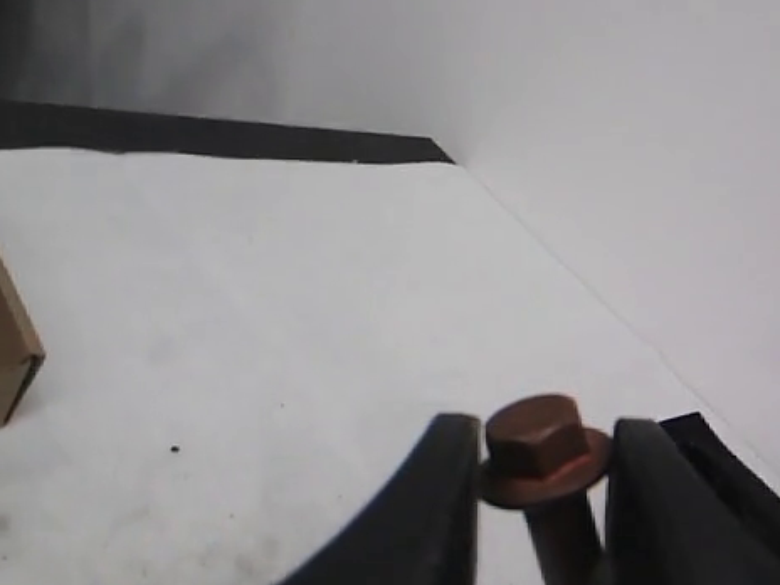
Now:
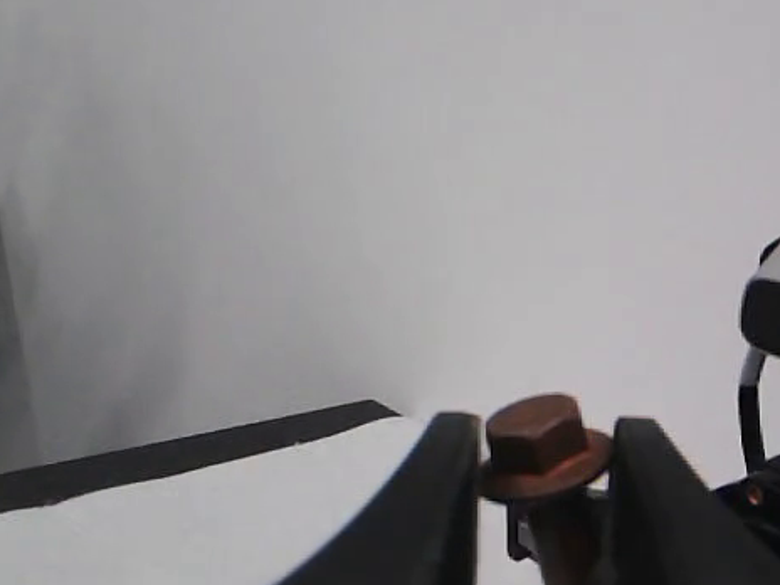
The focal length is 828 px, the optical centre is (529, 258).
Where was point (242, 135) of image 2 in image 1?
out of view
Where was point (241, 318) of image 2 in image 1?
[319, 13]
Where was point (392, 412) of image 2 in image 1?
[447, 158]
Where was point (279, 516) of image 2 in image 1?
[329, 230]
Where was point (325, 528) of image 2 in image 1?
[369, 254]
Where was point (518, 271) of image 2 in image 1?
[622, 57]
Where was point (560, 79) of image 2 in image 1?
out of view
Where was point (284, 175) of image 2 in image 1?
out of view
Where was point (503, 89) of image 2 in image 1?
out of view
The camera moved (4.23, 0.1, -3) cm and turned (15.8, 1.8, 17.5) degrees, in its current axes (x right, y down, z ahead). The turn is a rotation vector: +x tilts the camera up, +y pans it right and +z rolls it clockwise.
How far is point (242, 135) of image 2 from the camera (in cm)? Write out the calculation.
Match in image 1: out of view, so can't triangulate
Depth by eye ≈ 92.4 cm
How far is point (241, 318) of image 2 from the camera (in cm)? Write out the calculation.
Match in image 1: (319, 13)
Lens distortion: small
Corrected for the turn = (319, 13) rotated by (-15.8, -1.8, -17.5) degrees = (270, 319)
Disparity in x = 270 − 241 = 29 px
Pixels from centre = 270 − 529 = -259 px
Depth = (focal length × move right − pixels from centre × move ahead) ÷ disparity = (828 × 4.23 − (-259) × (-3)) ÷ 29 = (3502.44 − 777) ÷ 29 = 2725.44 ÷ 29 = 94.0 cm
